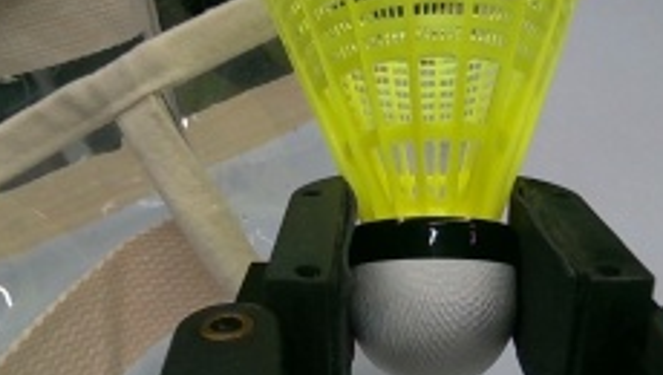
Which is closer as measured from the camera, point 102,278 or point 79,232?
point 102,278

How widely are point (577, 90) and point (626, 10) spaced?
0.460ft

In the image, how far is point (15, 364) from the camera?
12.1cm

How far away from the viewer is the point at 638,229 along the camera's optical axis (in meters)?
0.327

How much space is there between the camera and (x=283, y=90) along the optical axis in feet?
1.554

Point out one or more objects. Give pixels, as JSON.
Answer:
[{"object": "yellow plastic shuttlecock", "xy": [422, 44]}]

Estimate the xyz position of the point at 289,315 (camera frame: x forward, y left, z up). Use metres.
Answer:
(0.076, 0.005, -0.016)

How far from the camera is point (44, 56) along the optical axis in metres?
0.222

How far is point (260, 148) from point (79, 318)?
28.9cm

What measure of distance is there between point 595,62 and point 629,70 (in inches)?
1.03

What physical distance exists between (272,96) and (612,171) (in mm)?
243

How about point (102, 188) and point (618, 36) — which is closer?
point (102, 188)

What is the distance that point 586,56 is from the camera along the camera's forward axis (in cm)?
46.8

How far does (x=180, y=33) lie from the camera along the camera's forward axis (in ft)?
0.435

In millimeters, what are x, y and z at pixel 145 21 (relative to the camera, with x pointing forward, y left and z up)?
(232, 65, 58)

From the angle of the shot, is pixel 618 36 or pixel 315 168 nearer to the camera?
pixel 315 168

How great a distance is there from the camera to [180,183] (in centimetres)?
13.2

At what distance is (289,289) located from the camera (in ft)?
0.250
